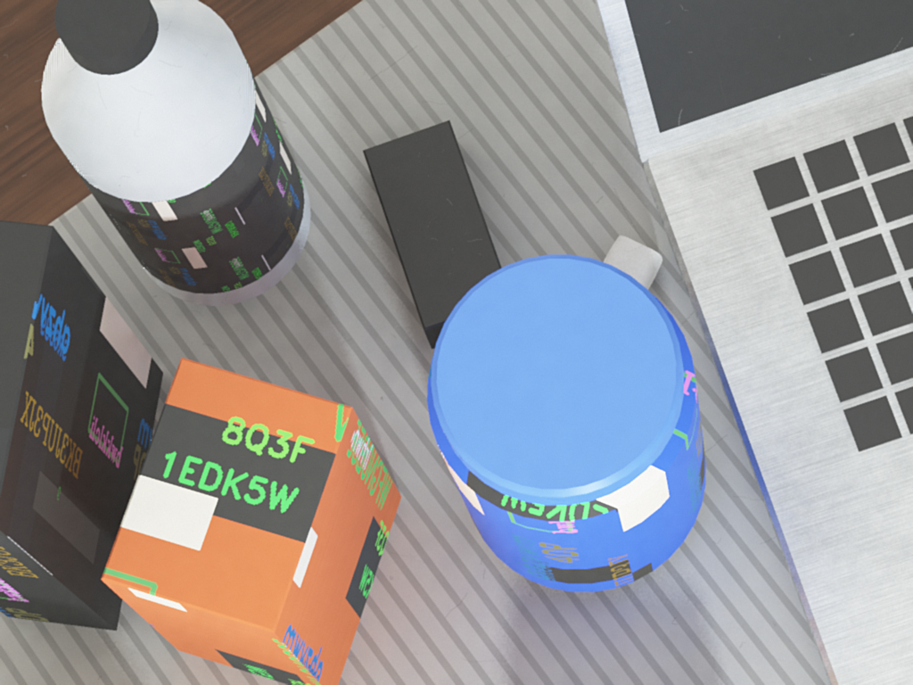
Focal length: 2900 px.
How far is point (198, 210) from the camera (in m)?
0.974
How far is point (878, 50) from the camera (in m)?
1.043
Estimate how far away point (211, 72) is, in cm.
93.4
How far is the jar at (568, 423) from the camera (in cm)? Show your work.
True size ≈ 8.4 cm
Edge pixels: (437, 442), (698, 405)
Size in the image = √((698 - 437)² + (442 - 405)²) = 264 px
Depth = focal length × true size / size in the image = 2900 × 8.4 / 264 = 92.3 cm
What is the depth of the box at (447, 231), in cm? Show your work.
True size ≈ 3.3 cm
Edge pixels: (397, 249), (483, 219)
Size in the image = √((483 - 397)² + (249 - 219)²) = 91 px
Depth = focal length × true size / size in the image = 2900 × 3.3 / 91 = 105.2 cm
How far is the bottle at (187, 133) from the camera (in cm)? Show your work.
True size ≈ 6.6 cm
Edge pixels: (85, 183), (263, 97)
Size in the image = √((263 - 85)² + (183 - 97)²) = 198 px
Depth = focal length × true size / size in the image = 2900 × 6.6 / 198 = 96.7 cm
